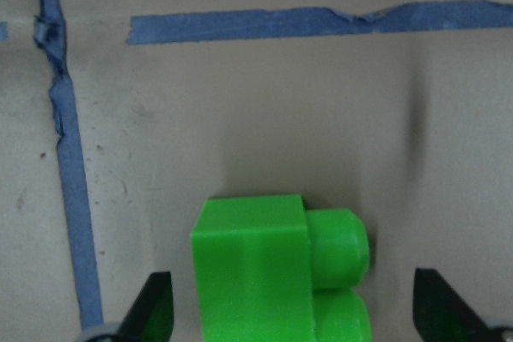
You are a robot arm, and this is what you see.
1. Distance between end-effector fingertips and the green block @ column 265, row 252? No need to be exact.
4 centimetres
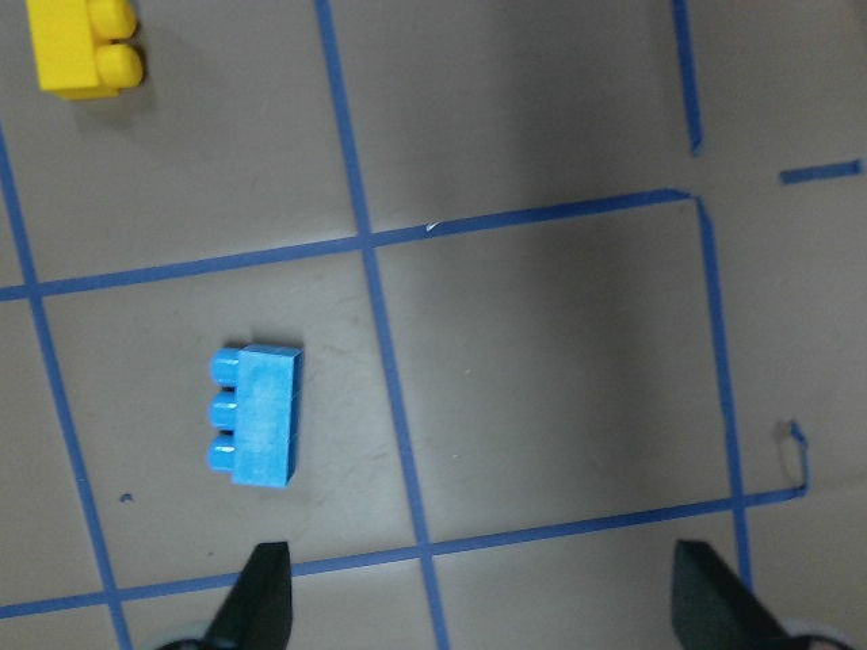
2. Distance between end-effector fingertips and the blue block @ column 258, row 413? No need to be exact.
30 centimetres
